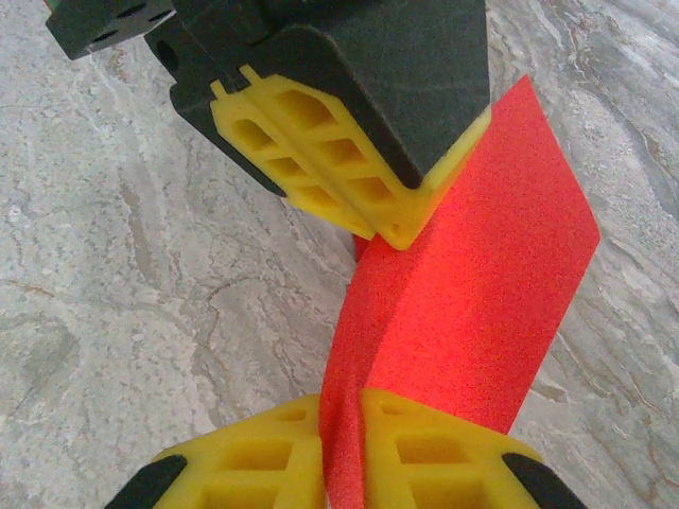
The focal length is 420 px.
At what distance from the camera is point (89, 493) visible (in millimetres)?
113

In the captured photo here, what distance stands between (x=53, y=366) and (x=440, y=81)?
135 millimetres

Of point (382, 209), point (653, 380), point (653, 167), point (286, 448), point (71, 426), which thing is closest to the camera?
point (286, 448)

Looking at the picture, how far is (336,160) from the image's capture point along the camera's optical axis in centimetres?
8.6

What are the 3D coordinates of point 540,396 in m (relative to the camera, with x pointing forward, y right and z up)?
(0.162, 0.079, -0.056)

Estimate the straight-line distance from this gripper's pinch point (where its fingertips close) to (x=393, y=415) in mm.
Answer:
17

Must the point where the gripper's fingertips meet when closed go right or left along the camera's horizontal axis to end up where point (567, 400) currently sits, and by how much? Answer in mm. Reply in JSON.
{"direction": "right", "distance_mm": 89}

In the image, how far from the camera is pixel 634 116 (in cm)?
28.6

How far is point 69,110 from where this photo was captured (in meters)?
0.171

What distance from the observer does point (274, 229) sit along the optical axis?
0.552 ft

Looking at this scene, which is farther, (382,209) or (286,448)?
(382,209)

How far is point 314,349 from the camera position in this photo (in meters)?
0.149

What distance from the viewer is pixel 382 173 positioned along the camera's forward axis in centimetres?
8.2

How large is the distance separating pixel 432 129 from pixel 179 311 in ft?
0.348

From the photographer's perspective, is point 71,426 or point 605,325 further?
point 605,325

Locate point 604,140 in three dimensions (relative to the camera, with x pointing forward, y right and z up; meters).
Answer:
(0.262, 0.168, 0.073)

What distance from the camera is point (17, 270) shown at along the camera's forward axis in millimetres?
136

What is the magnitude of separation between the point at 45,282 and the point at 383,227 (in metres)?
0.115

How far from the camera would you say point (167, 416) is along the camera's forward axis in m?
0.126

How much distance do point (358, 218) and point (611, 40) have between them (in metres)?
0.356

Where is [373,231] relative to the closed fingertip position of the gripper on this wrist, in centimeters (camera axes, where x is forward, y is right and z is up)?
(2.0, 0.8, 4.2)

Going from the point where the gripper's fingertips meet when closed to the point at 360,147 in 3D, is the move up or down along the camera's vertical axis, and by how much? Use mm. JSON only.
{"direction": "up", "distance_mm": 55}

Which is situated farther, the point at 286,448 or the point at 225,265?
the point at 225,265

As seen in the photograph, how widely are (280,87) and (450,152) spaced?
0.037 m

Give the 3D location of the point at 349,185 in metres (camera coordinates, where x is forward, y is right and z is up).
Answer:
(0.092, 0.002, 0.015)

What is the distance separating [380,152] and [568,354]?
0.146 metres

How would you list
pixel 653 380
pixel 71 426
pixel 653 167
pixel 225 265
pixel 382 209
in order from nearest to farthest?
pixel 382 209 → pixel 71 426 → pixel 225 265 → pixel 653 380 → pixel 653 167
